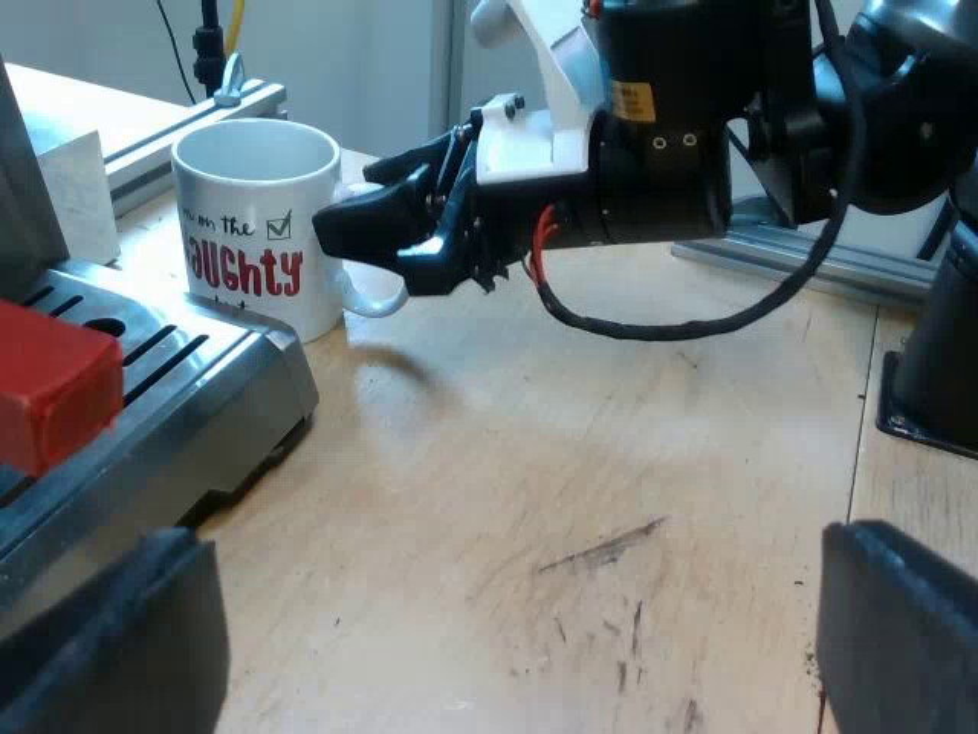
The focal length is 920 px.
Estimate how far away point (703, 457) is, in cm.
44.7
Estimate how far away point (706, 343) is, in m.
0.531
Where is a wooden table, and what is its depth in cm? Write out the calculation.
Pixel: (612, 459)
Edge pixels: (242, 501), (891, 501)
Span in pixels = 891 - 242 = 649 px
Actual span ≈ 29.4 cm
Depth = focal length · actual span / span in pixels = 920 · 29.4 / 649 = 41.7 cm
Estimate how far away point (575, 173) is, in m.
0.373
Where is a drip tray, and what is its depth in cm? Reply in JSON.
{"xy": [168, 383], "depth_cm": 36.3}
